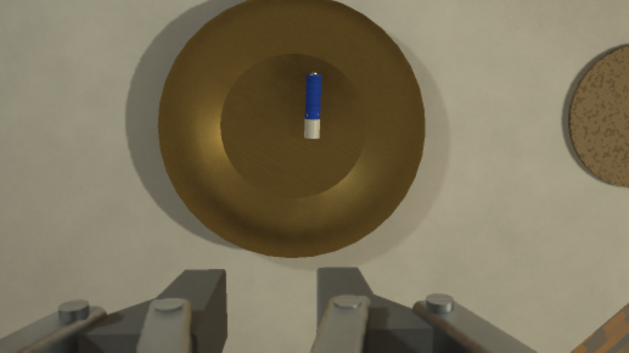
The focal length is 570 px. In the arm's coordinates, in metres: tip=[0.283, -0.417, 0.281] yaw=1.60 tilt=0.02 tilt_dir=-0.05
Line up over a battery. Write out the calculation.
Battery: pixel (313, 106)
Spot straight below the gripper: (305, 126)
Offset right in the picture ≈ 0.005 m
Offset up in the picture ≈ 0.014 m
Picture right, in the arm's axes = (cos(yaw), sin(yaw)) = (cos(1.60), sin(1.60)) = (-0.029, 1.000)
Picture up, in the arm's axes = (-sin(yaw), cos(yaw)) = (-1.000, -0.029)
Move = offset right * picture right + offset up * picture up = 0.005 * (-0.029, 1.000) + 0.014 * (-1.000, -0.029) = (-0.014, 0.005) m
Target = tip + move = (0.283, -0.417) + (-0.014, 0.005) = (0.269, -0.412) m
Distance to move = sqrt((-0.014)^2 + 0.005^2) = 0.015 m
Already lined up (within 0.02 m)? 0.015 < 0.02, so yes
